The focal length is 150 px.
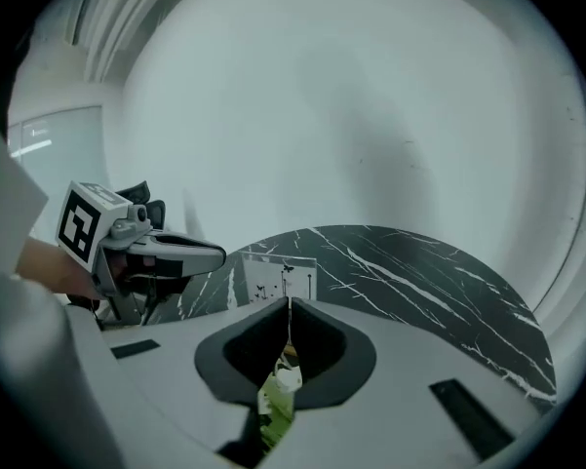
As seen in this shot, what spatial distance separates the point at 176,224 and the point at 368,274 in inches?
54.21

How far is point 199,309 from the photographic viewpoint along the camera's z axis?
255 mm

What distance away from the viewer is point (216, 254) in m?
0.143

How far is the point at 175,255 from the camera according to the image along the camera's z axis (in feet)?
0.372

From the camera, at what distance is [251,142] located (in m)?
0.536

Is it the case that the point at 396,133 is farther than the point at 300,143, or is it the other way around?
the point at 300,143

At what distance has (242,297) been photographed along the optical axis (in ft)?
0.944

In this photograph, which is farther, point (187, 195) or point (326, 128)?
point (187, 195)

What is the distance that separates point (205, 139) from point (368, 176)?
0.790 meters

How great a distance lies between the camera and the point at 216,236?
34.10 inches

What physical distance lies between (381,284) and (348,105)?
0.518m

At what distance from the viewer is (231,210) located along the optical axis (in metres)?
0.723

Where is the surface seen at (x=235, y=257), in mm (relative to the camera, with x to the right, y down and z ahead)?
(-175, 72, 430)

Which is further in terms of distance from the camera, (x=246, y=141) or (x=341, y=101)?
(x=246, y=141)

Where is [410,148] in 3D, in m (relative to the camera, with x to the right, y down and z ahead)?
(0.362, -0.261, 0.343)

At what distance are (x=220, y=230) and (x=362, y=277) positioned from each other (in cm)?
79.4

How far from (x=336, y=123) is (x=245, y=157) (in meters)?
0.393

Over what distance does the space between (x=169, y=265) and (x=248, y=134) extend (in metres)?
0.612

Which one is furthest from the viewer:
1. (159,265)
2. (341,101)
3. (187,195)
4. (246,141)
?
(187,195)

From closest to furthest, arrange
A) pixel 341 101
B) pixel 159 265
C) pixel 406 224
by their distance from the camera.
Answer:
pixel 159 265
pixel 341 101
pixel 406 224

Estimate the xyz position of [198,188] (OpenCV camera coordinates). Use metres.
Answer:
(-0.570, -0.273, 0.773)

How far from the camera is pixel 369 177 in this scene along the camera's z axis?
435mm

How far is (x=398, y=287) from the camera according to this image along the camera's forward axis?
0.808 ft
